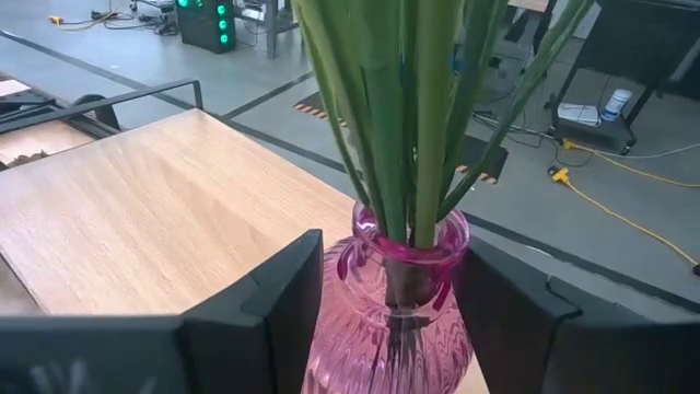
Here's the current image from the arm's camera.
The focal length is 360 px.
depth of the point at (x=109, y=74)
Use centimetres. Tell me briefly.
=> Approximately 271.1 cm.
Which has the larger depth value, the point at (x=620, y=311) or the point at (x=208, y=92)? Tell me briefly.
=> Farther: the point at (x=208, y=92)
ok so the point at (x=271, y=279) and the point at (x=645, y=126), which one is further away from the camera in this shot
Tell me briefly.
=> The point at (x=645, y=126) sits farther back.
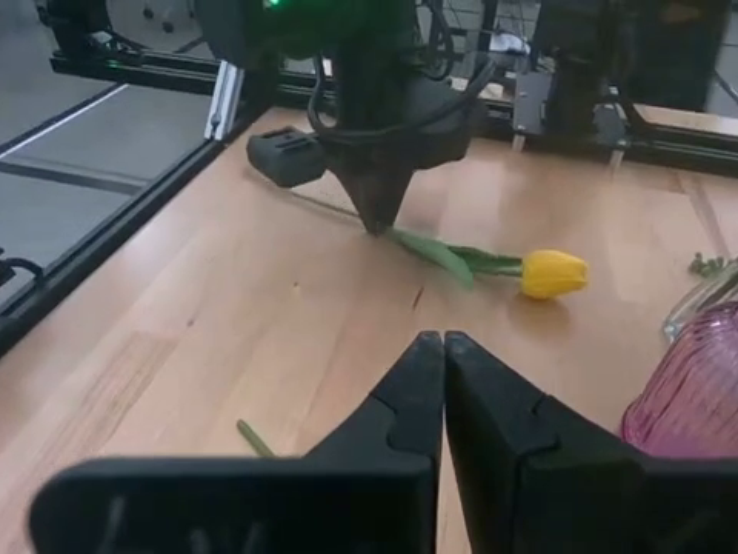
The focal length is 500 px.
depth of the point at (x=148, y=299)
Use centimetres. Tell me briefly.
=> Approximately 35.0 cm.
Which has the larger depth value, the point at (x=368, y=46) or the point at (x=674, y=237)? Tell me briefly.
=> Farther: the point at (x=674, y=237)
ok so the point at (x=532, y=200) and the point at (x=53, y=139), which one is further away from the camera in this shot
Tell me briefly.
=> The point at (x=53, y=139) sits farther back.
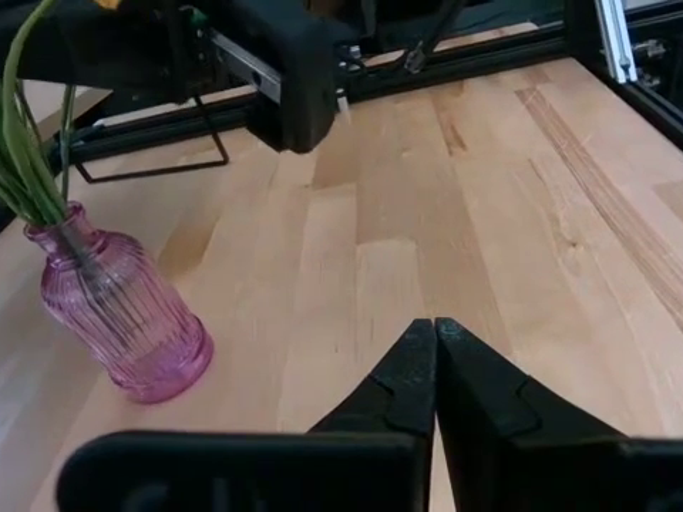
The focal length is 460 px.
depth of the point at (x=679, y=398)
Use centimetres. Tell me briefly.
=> Approximately 21.6 cm.
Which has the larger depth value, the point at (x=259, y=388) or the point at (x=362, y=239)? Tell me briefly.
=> Farther: the point at (x=362, y=239)
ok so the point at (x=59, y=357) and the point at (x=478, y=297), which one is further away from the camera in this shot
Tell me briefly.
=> The point at (x=59, y=357) sits farther back.
